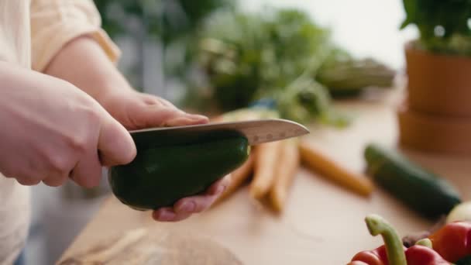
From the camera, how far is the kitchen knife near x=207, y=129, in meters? The camera is 0.603 m from the kitchen knife near x=207, y=129.
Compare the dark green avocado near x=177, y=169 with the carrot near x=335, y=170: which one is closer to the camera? That would be the dark green avocado.
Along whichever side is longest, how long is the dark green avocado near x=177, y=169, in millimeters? Approximately 119 mm.
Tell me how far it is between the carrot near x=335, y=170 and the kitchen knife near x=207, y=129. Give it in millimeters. Estimated: 321 mm.
